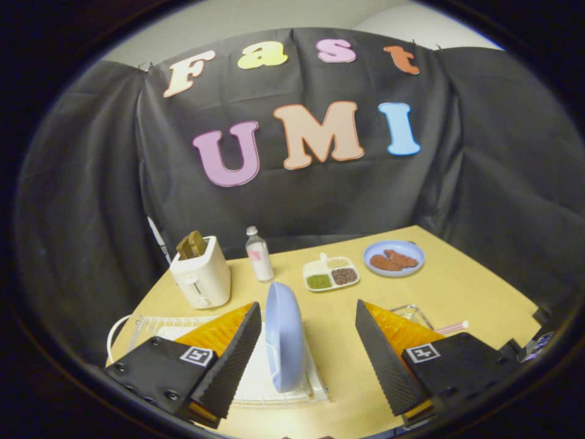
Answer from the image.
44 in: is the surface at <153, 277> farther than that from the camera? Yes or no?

no

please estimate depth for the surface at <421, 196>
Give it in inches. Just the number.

34.7

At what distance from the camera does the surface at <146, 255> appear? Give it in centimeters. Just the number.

78.5

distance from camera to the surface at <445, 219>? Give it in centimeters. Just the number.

87.7

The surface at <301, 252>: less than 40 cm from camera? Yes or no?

no

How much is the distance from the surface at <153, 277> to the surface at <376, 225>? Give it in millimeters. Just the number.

1191

